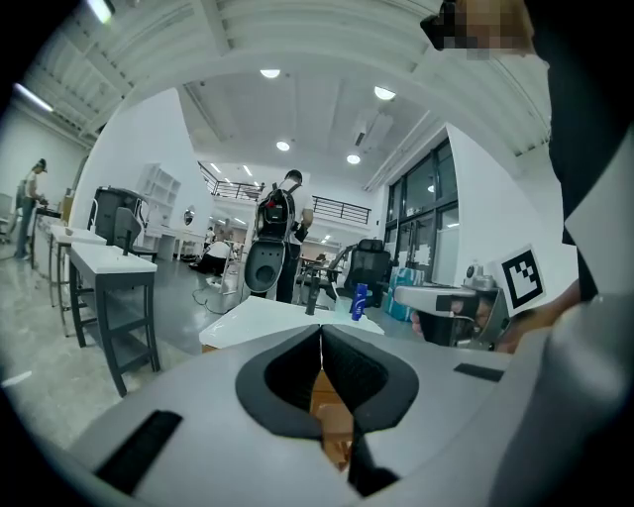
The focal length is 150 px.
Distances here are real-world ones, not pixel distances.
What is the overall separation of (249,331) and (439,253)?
12.466 feet

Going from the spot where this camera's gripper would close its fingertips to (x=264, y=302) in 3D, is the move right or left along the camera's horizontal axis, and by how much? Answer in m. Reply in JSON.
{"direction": "left", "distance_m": 0.256}

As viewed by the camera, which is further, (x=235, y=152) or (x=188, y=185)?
(x=235, y=152)

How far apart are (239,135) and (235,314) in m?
6.896

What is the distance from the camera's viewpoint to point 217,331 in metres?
0.344

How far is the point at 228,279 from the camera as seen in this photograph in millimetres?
2618

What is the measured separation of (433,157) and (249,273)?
495.0cm

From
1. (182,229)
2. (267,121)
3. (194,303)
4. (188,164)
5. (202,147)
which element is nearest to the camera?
(194,303)

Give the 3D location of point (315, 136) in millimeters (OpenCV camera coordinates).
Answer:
(-57, -4221, 4633)

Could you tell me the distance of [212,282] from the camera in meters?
2.166

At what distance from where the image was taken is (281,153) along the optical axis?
5428 mm

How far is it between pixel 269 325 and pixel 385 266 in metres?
1.508

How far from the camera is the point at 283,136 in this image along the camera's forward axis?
472.4 cm

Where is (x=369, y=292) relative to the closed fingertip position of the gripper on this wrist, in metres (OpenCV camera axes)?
(0.548, 0.385, 1.410)

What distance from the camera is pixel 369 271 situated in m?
1.723

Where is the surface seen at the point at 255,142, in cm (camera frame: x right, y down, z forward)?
(-249.5, -443.4, 496.2)

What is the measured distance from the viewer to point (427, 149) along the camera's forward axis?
10.116 feet

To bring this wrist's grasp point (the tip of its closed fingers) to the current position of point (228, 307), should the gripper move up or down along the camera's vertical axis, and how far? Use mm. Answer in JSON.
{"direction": "down", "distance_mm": 575}

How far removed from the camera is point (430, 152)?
311.5cm

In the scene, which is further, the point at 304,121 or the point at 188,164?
the point at 304,121

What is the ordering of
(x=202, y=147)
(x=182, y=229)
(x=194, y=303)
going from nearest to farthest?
(x=194, y=303)
(x=182, y=229)
(x=202, y=147)

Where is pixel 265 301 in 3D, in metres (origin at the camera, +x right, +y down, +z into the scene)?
(-0.244, 0.238, 0.673)

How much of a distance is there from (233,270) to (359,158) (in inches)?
212.50

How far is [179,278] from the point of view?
5.953 feet

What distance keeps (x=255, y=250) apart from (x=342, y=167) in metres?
5.976

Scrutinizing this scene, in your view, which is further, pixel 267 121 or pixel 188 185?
pixel 267 121

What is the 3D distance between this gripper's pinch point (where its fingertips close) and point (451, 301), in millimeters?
161
